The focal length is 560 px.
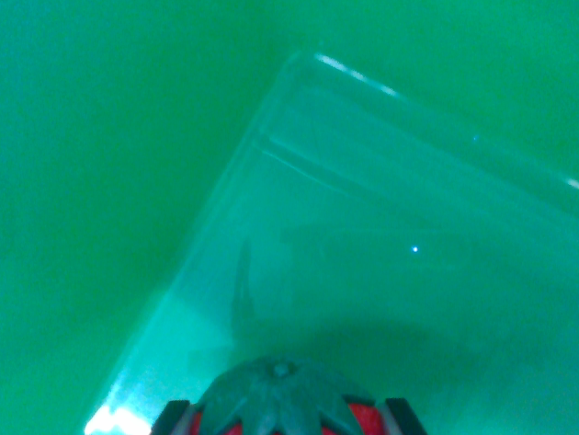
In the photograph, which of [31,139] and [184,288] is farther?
[184,288]

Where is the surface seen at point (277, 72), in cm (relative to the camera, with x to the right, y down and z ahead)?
(-0.4, -4.5, 17.4)

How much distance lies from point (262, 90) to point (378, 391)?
0.097 m

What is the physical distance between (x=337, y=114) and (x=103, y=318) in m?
0.091

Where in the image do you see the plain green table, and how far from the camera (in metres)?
[95, 171], 0.121 metres

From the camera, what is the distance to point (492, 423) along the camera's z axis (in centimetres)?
16.6

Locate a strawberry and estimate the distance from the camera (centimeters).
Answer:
[280, 402], 11.8 centimeters

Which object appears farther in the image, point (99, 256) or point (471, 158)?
point (471, 158)

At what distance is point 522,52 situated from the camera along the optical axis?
0.448 ft

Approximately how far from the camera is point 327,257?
0.172 m

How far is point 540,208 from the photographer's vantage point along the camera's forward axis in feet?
0.550

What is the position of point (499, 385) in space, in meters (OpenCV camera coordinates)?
(0.062, 0.050, 0.166)

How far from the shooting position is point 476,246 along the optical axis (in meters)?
0.169

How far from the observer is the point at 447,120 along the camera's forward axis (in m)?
0.171

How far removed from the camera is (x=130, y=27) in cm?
10.8

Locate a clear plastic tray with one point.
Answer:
(297, 65)

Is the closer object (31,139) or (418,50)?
(31,139)

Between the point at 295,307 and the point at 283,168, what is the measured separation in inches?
1.70

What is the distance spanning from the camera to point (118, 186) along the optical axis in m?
0.131

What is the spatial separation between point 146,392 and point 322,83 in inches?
4.33
